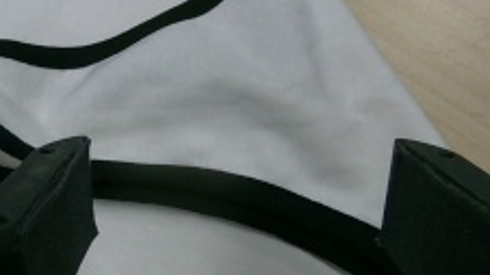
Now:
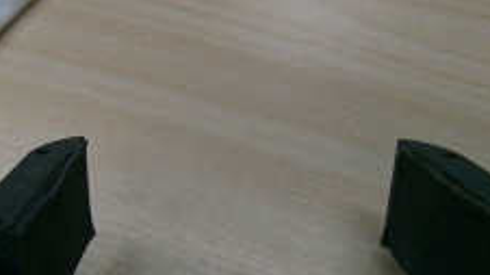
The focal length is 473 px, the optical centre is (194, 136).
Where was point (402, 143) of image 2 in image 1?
on the gripper
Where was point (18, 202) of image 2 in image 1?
on the gripper
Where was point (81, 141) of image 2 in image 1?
on the gripper
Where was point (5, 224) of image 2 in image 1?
on the gripper
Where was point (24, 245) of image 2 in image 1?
on the gripper
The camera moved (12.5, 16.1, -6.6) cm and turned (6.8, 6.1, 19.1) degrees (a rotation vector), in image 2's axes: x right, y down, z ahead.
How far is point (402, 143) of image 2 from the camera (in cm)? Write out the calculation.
In image 1: it moves with the camera, so can't triangulate
Depth by eye ~ 8.7 cm
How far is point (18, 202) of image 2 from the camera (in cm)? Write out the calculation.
In image 1: it moves with the camera, so can't triangulate
Depth by eye ~ 7.0 cm
